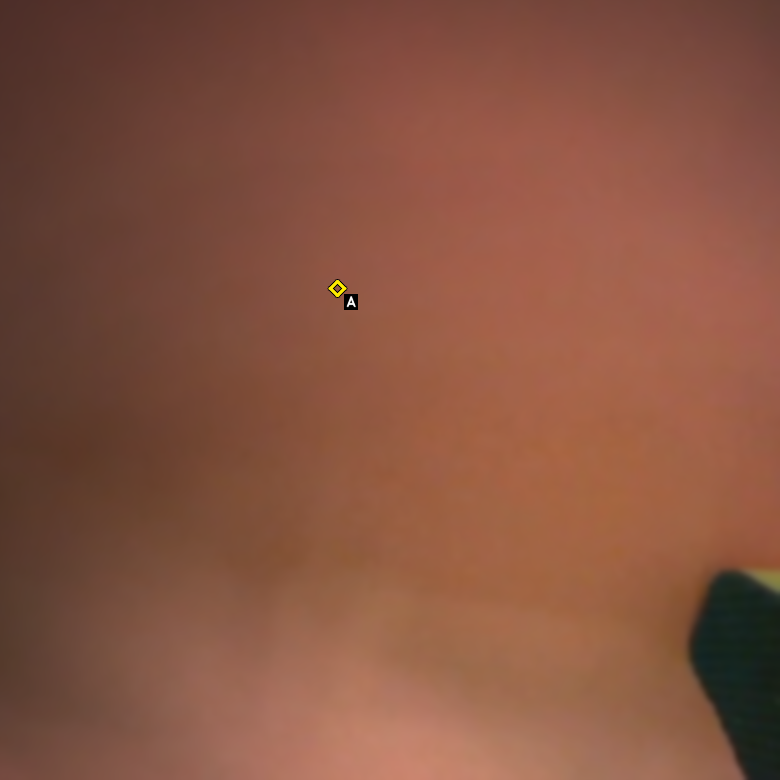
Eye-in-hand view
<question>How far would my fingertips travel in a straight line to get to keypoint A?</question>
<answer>3.8cm</answer>
